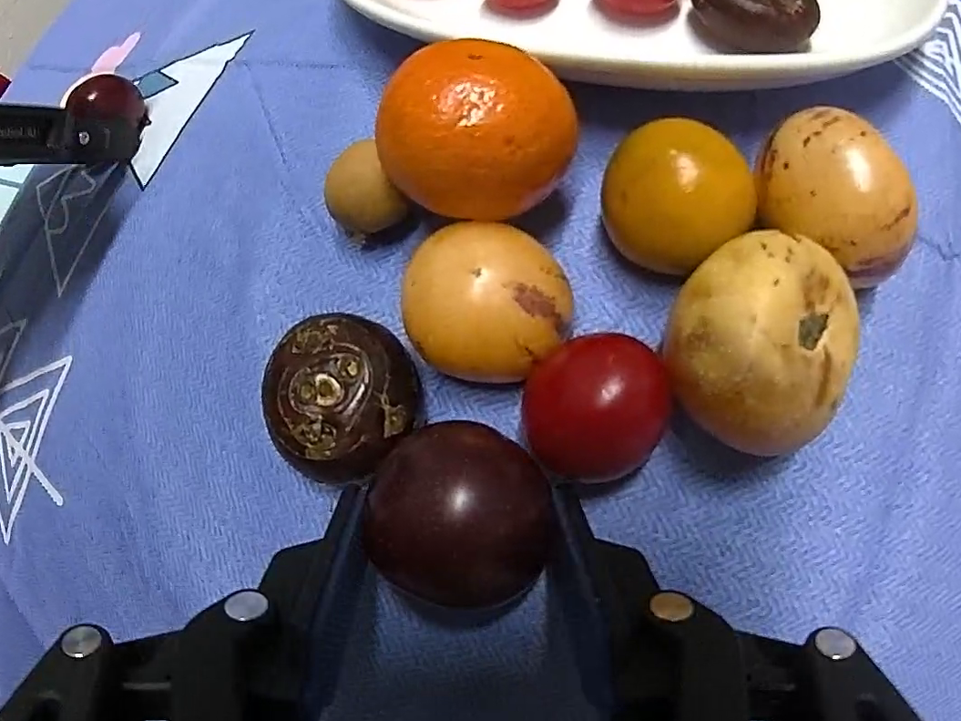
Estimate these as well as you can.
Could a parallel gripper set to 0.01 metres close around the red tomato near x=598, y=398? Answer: no
